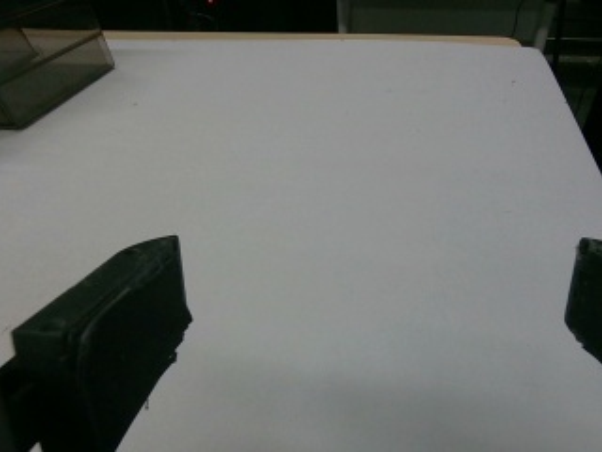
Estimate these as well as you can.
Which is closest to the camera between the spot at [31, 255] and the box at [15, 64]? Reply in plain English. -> Of the spot at [31, 255] and the box at [15, 64], the shallower in depth is the spot at [31, 255].
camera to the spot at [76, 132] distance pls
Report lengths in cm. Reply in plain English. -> The distance from the camera to the spot at [76, 132] is 32.4 cm.
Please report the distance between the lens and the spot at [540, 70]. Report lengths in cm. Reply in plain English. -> The distance between the lens and the spot at [540, 70] is 33.3 cm.
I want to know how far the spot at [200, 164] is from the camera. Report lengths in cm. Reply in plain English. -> In camera coordinates, the spot at [200, 164] has a depth of 27.2 cm.
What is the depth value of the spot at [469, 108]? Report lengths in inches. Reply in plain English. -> The depth of the spot at [469, 108] is 11.6 in.
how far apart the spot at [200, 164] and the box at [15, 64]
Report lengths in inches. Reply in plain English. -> Straight-line distance, the spot at [200, 164] to the box at [15, 64]: 7.1 in.
